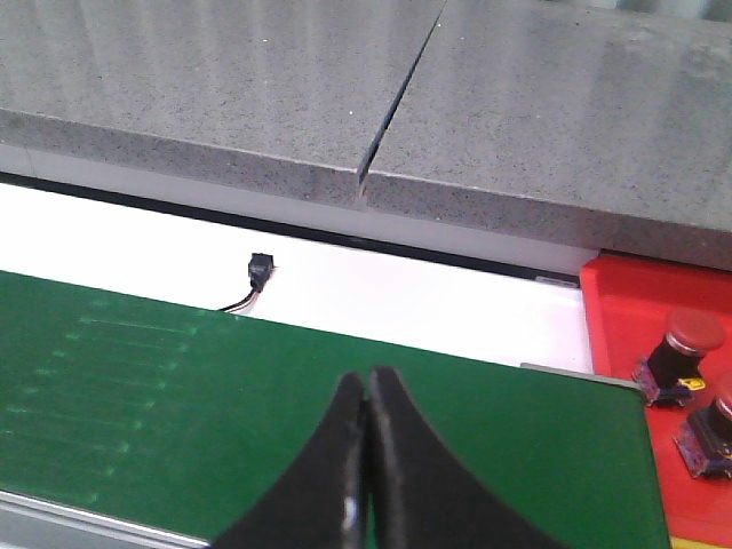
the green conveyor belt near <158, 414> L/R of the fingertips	left
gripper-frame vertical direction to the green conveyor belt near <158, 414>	down
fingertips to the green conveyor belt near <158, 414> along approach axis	18 cm
